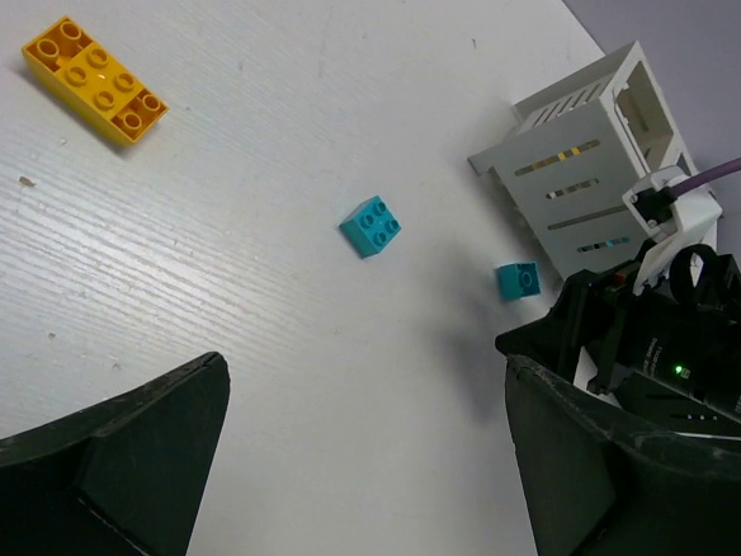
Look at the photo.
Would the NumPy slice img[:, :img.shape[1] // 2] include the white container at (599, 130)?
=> no
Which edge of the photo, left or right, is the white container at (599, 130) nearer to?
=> right
